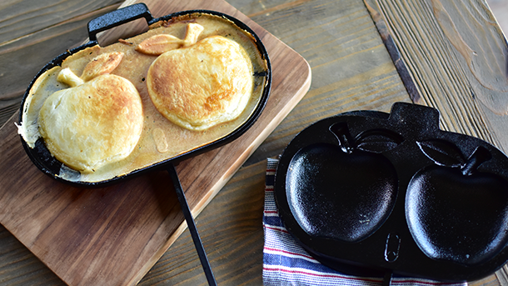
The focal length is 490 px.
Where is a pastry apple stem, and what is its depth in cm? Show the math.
Position in the image: (170, 41)
Edge pixels: (137, 51), (202, 30)
Apparent size = sqrt((202 - 137)**2 + (51 - 30)**2) = 68 px
Real size ~ 6.0 cm
Depth = focal length * real size / apparent size = 490 * 6.0 / 68 = 43.2 cm
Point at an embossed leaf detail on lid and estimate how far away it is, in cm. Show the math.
Position in the image: (378, 140)
Edge pixels: (356, 142), (403, 139)
Apparent size = sqrt((403 - 356)**2 + (142 - 139)**2) = 47 px
Real size ~ 4.2 cm
Depth = focal length * real size / apparent size = 490 * 4.2 / 47 = 43.8 cm
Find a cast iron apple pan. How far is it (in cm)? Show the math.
Position in the image: (117, 21)
Edge pixels: (22, 141), (261, 43)
Apparent size = sqrt((261 - 22)**2 + (141 - 43)**2) = 258 px
Real size ~ 22.5 cm
Depth = focal length * real size / apparent size = 490 * 22.5 / 258 = 42.7 cm
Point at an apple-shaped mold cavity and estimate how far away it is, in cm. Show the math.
Position in the image: (341, 188)
Edge pixels: (287, 172), (393, 205)
Apparent size = sqrt((393 - 287)**2 + (205 - 172)**2) = 111 px
Real size ~ 9.8 cm
Depth = focal length * real size / apparent size = 490 * 9.8 / 111 = 43.3 cm
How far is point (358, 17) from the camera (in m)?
0.526
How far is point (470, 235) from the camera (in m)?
0.413
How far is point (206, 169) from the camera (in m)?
0.451
